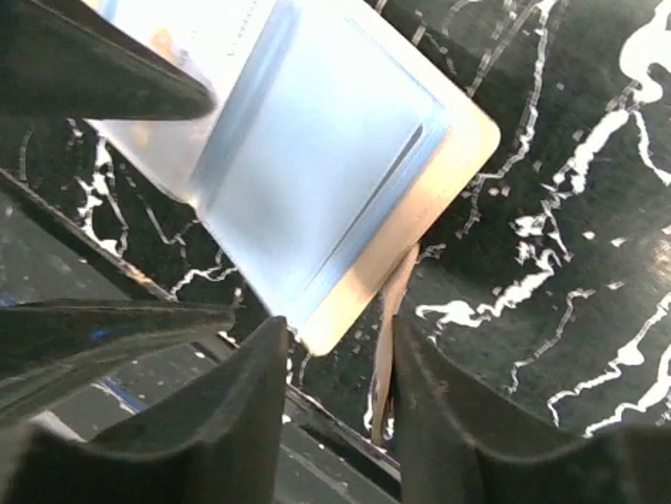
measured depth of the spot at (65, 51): 14.8 centimetres
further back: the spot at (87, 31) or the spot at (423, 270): the spot at (423, 270)
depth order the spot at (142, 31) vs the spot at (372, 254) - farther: the spot at (142, 31)
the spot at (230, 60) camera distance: 18.6 centimetres
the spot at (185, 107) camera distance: 18.2 centimetres
